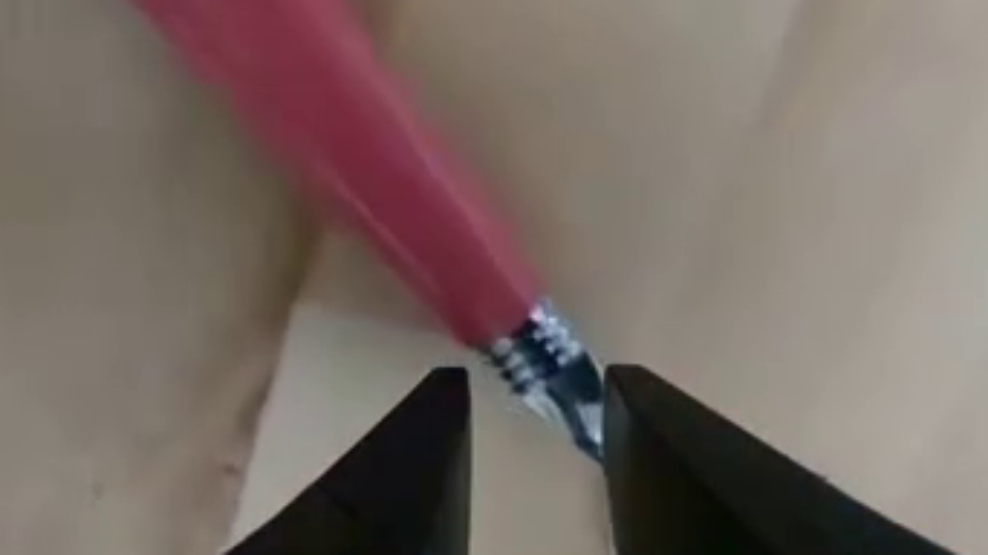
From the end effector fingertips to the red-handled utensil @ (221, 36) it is 0.054 m.
